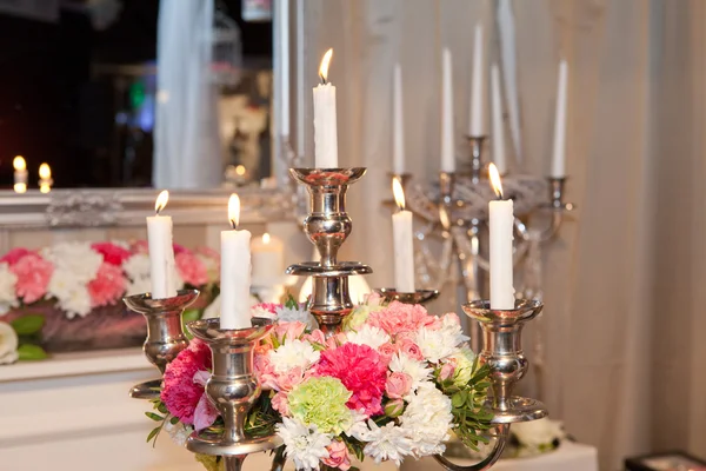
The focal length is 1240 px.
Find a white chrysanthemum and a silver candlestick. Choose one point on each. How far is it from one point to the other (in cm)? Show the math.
White chrysanthemum: at (427, 420), depth ≈ 110.8 cm
Silver candlestick: at (328, 244), depth ≈ 119.8 cm
Offset across the image ≈ 18.1 cm
Depth offset = 119.8 - 110.8 = 9.0 cm
Distance = √(offset across the image² + depth offset²) = √(18.1² + 9.0²) = 20.2 cm
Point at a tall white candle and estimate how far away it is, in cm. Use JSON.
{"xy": [500, 246], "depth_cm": 113.6}
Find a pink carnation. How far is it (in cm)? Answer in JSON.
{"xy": [185, 382], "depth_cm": 113.9}
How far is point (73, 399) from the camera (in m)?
1.74
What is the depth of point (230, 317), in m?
1.04
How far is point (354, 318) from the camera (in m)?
1.24
